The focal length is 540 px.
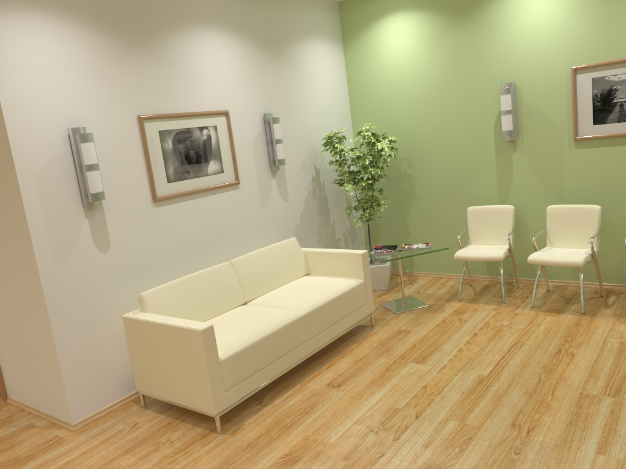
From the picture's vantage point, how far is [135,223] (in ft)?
14.0

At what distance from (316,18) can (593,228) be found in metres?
3.67

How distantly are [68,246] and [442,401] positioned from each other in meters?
2.82

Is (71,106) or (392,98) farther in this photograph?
(392,98)

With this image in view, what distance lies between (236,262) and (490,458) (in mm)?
2585

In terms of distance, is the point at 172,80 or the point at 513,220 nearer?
the point at 172,80

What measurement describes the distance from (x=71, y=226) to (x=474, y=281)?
4.25 metres

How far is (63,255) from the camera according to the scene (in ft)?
12.5

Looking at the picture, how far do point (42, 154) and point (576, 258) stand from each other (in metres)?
4.38

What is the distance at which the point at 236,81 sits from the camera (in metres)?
5.13

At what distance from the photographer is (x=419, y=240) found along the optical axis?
5773mm

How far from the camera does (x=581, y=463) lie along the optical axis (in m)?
2.86

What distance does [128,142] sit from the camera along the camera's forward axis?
4218mm

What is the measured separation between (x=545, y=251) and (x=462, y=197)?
4.01 feet

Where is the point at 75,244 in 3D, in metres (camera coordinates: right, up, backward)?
(-1.70, -0.07, -3.88)

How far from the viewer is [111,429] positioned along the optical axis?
3.85 metres

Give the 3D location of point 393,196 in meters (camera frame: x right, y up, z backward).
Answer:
(0.98, 0.46, -6.60)

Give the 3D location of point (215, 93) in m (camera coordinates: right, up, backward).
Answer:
(-0.89, 1.29, -4.92)

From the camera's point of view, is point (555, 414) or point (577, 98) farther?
point (577, 98)

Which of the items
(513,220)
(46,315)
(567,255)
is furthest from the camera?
(513,220)

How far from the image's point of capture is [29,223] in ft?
11.9

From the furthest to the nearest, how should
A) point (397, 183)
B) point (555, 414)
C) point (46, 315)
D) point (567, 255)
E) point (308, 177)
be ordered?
point (397, 183)
point (308, 177)
point (567, 255)
point (46, 315)
point (555, 414)

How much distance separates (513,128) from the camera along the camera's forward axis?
216 inches
